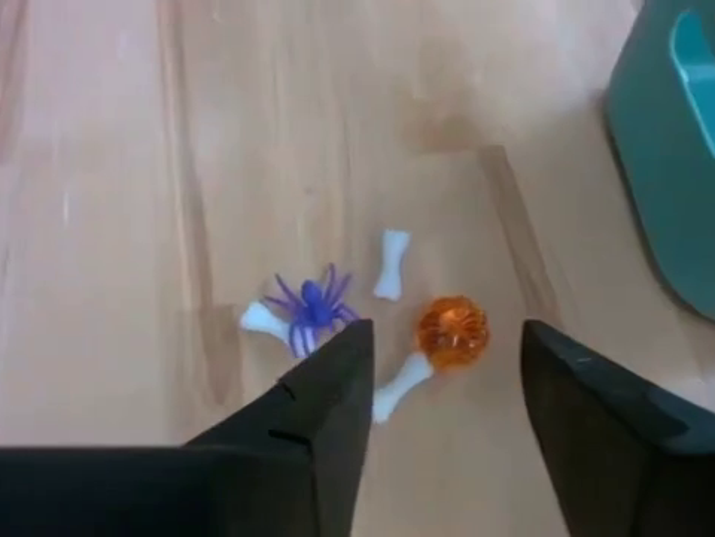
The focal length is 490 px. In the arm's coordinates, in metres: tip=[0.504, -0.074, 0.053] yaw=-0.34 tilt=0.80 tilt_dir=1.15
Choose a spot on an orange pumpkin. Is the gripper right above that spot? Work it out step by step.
Orange pumpkin: pixel (453, 331)
Going straight down, the gripper lands at: (430, 390)
Error right in the picture ≈ 0.007 m
Error up in the picture ≈ 0.017 m
Picture right, in the arm's axes = (cos(yaw), sin(yaw)) = (cos(-0.34), sin(-0.34)) = (0.943, -0.333)
Picture up, in the arm's axes = (-sin(yaw), cos(yaw)) = (0.333, 0.943)
Move = error right * picture right + error up * picture up = 0.007 * (0.943, -0.333) + 0.017 * (0.333, 0.943) = (0.012, 0.014) m
New position = tip + move = (0.504, -0.074) + (0.012, 0.014) = (0.516, -0.060) m
Distance to move = sqrt(0.012^2 + 0.014^2) = 0.018 m
Lined up (within 0.02 m)? 0.018 < 0.02, so yes
